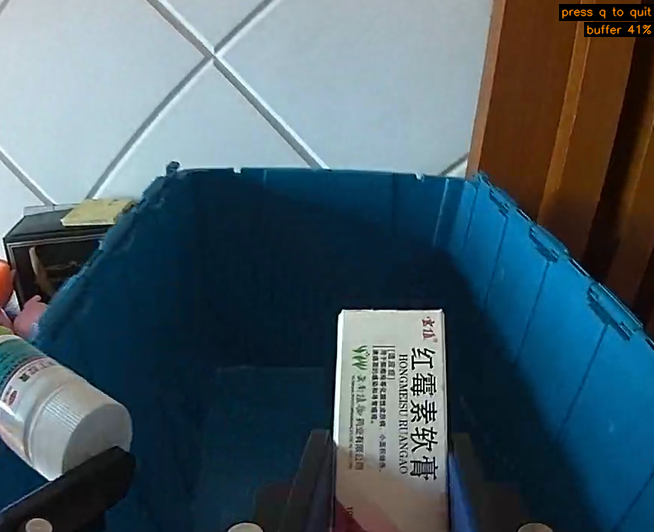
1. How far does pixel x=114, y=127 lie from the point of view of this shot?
75.7 centimetres.
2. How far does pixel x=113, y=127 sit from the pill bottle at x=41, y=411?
77.2 centimetres.
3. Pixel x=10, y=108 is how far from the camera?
72.4 centimetres.
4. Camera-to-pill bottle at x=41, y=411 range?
11.1 centimetres.
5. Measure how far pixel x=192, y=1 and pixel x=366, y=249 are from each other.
50.6 centimetres.
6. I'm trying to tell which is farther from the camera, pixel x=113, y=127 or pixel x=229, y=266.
Pixel x=113, y=127.
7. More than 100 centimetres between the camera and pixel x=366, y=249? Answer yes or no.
No.
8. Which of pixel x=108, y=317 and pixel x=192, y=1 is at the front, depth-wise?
Pixel x=108, y=317.
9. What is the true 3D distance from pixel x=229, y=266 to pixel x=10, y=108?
59.6 centimetres.
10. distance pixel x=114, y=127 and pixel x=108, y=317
56.9 centimetres.
